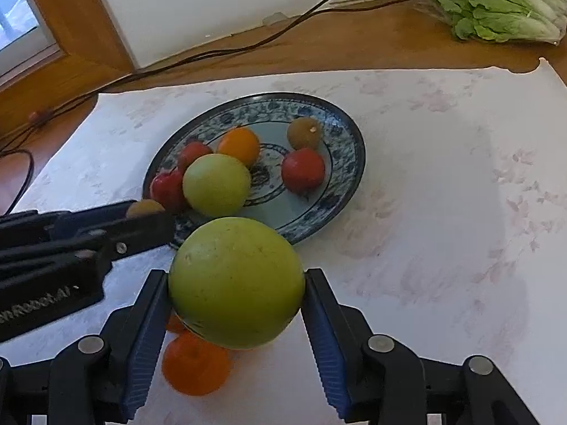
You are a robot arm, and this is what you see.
Of the green apple at (236, 277) and the blue-patterned plate at (292, 215), the one nearer the lens is the green apple.
Side to side, the width of the green apple at (236, 277) is about 0.04 metres.
